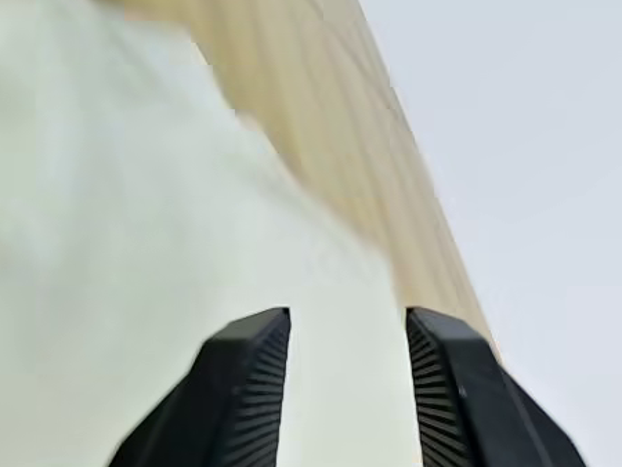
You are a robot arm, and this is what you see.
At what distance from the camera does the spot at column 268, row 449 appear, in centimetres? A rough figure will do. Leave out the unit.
7
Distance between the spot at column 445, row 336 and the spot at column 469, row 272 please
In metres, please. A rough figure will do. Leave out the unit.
0.64
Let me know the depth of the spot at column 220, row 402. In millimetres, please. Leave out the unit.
60
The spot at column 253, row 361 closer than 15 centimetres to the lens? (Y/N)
Y
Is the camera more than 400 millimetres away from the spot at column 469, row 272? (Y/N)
Y
